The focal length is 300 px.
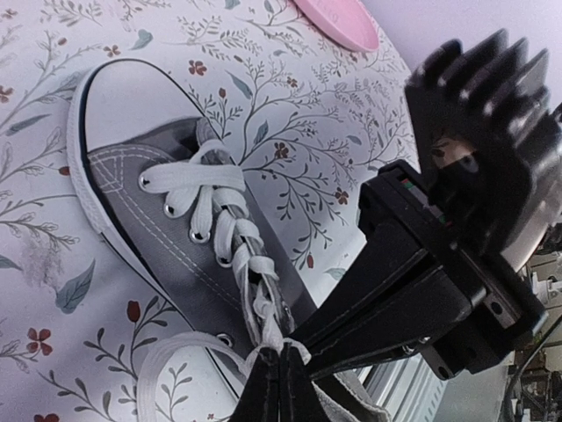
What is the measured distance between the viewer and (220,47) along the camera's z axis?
0.235 m

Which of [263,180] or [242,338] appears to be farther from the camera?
[263,180]

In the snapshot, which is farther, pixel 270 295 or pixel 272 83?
pixel 272 83

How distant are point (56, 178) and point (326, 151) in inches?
8.84

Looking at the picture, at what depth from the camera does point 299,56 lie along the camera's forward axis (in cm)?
30.4

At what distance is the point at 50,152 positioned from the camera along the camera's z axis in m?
0.131

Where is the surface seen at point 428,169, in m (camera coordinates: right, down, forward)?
(0.041, -0.010, 0.075)

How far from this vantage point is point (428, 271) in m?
0.097

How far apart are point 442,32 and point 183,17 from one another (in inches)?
22.66

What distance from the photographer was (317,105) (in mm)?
293

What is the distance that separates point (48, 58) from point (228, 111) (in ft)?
0.457

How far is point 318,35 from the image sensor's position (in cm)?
35.2

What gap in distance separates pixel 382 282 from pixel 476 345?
0.058 meters

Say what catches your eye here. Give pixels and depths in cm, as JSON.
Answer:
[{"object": "eyelets", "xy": [200, 236], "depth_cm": 12.7}]

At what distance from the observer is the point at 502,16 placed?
41.7 cm

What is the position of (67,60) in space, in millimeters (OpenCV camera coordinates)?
(-139, -96, 146)

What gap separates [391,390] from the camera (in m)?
0.237

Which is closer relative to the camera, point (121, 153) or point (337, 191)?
point (121, 153)
